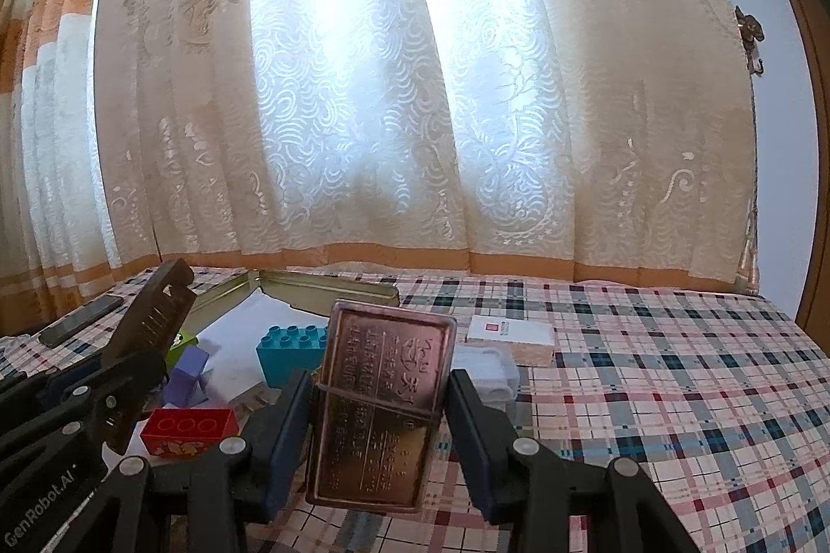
Looking at this photo, what's the depth of the copper tin? [cm] A rough figure will do. Say it as you would aloud.
Answer:
eleven centimetres
Exceeds 2 centimetres in width: the copper tin?
Answer:
yes
